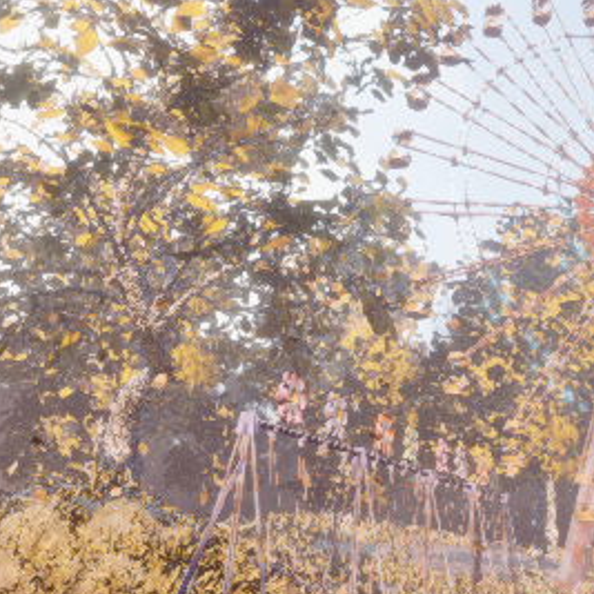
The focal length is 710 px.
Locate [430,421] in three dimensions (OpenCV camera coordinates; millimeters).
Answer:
(11538, 9706, 61653)

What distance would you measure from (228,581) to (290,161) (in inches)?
1346

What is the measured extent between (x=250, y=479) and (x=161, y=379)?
50.2m

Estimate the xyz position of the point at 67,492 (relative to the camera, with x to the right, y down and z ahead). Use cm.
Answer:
(-798, 658, 2896)

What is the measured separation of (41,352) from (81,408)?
5.56m

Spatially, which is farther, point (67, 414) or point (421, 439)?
point (67, 414)

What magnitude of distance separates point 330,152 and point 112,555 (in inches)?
607

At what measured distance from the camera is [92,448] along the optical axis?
6115cm

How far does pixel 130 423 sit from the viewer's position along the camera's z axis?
35748 mm

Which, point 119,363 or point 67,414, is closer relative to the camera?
point 119,363

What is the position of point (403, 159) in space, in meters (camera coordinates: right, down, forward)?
(7.73, -10.01, 49.08)

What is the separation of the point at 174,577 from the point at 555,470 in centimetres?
4197

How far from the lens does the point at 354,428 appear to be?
202 ft

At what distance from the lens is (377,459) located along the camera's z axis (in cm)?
2134

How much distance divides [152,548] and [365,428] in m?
37.9

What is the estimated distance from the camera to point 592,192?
170 ft

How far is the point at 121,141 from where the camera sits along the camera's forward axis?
21263 mm

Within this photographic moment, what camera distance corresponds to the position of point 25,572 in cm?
2367

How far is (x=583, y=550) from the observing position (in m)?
47.8

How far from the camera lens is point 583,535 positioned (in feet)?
162
